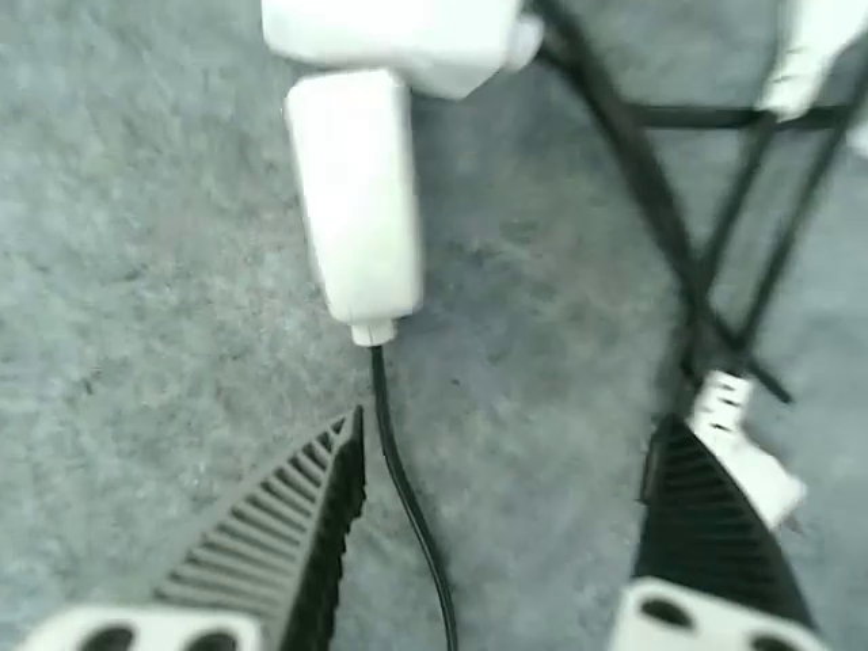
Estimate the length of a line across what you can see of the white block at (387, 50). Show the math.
True span ~ 5.9 cm
Edges: (271, 50), (536, 50)
Span in the image = 536 - 271 = 265 px
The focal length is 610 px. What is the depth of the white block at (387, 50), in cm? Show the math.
Distance = focal length * true span / span in the image = 610 * 5.9 / 265 = 13.6 cm
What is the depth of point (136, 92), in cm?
13.9
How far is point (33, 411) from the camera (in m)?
0.149
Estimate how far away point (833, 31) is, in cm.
14.8
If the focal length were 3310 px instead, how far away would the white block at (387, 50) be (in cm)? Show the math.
Distance = focal length * true span / span in the image = 3310 * 5.9 / 265 = 73.7 cm
